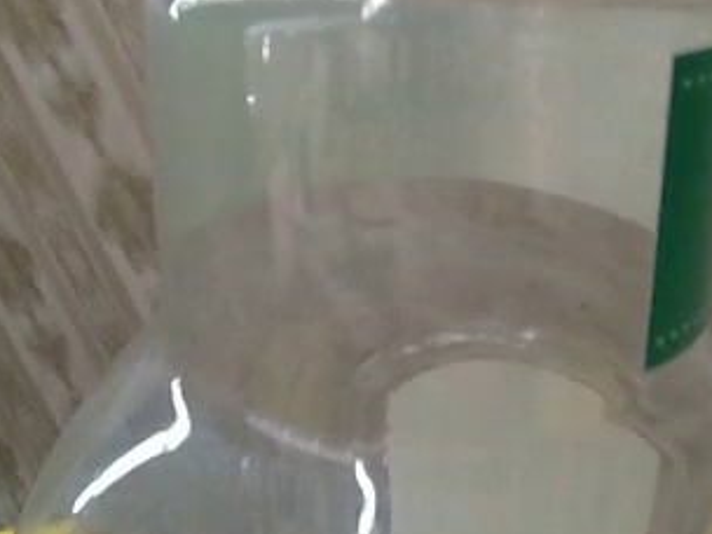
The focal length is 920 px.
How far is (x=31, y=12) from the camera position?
0.516 meters

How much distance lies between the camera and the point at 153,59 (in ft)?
1.591

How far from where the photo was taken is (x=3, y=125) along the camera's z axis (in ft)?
1.865

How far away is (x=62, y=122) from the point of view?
54.2 cm

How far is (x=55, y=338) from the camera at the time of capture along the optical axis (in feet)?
2.079

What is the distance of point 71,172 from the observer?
0.555 metres

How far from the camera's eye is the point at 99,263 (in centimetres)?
57.8
